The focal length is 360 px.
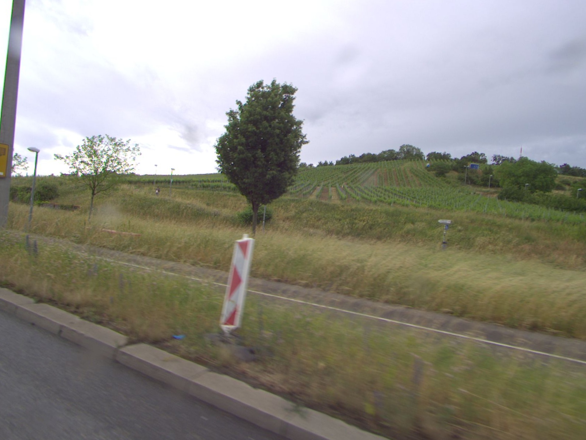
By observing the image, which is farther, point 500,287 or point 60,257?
point 500,287

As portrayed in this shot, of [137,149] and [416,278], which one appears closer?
[416,278]

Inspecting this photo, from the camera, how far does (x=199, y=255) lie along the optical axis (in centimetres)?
1283

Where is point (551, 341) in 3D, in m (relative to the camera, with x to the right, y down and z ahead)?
(5.04, 2.28, 6.89)

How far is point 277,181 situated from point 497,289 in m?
9.43

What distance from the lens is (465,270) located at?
1100cm

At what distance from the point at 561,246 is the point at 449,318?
1073 inches

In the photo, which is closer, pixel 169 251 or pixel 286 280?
pixel 286 280

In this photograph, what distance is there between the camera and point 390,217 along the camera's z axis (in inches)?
1420

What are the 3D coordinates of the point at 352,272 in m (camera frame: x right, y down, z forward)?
(1.80, 1.54, 10.78)

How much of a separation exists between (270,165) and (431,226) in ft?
73.5

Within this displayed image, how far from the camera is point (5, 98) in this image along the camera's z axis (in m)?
10.3

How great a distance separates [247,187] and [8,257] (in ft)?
30.7

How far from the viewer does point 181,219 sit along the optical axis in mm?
35263

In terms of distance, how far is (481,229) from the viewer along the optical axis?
103 ft

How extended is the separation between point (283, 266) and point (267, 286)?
1.23 metres

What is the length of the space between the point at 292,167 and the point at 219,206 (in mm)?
30597

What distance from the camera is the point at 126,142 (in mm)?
22111

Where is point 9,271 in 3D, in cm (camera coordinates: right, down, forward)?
(-439, 77, 569)

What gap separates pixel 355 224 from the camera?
35485 mm

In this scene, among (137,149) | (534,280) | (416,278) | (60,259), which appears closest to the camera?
(60,259)

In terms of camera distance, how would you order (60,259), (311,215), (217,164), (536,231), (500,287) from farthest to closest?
(311,215), (536,231), (217,164), (500,287), (60,259)

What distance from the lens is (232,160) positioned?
16117mm
